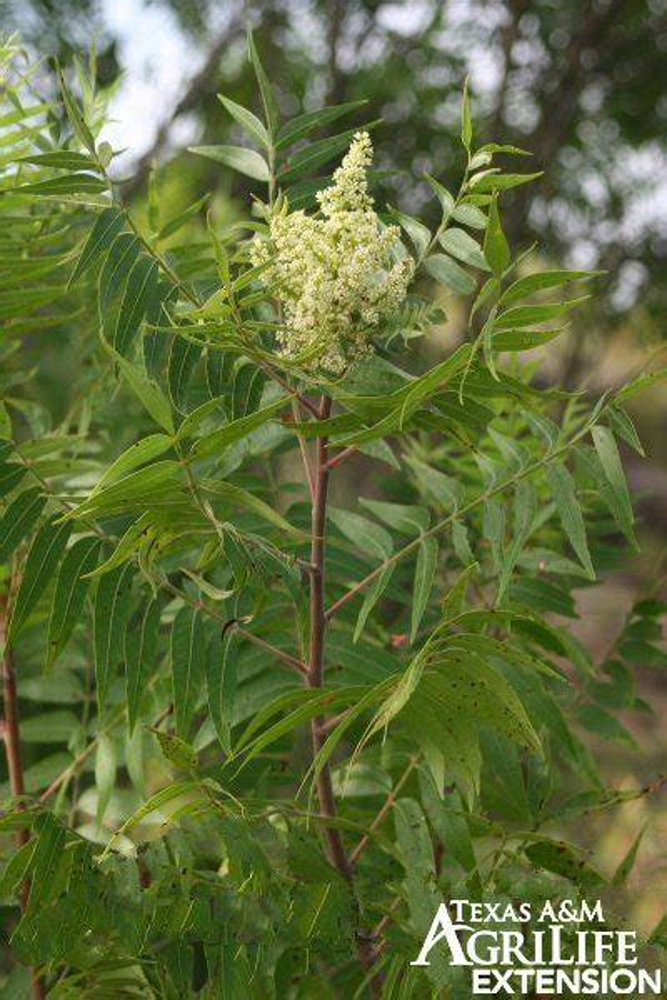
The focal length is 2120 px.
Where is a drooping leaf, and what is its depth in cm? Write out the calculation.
Position in the image: (110, 629)
Endpoints: (100, 714), (119, 567)
Size in the image = √((119 - 100)² + (714 - 567)²) = 148 px
Physical size ≈ 7.6 cm
Distance = focal length · physical size / size in the image = 2120 · 7.6 / 148 = 108.9 cm
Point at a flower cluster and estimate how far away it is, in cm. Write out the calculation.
Position in the image: (334, 270)
Endpoints: (322, 372), (359, 132)
Size in the image = √((359 - 322)² + (372 - 132)²) = 243 px
Physical size ≈ 11.5 cm
Distance = focal length · physical size / size in the image = 2120 · 11.5 / 243 = 100.3 cm
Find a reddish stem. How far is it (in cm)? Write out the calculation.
Position in the image: (320, 662)
Endpoints: (325, 397), (376, 992)
Size in the image = √((376 - 325)² + (992 - 397)²) = 597 px
Physical size ≈ 31.0 cm
Distance = focal length · physical size / size in the image = 2120 · 31.0 / 597 = 110.1 cm
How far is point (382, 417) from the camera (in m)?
1.011
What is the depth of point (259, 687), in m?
1.194
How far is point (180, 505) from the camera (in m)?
1.001
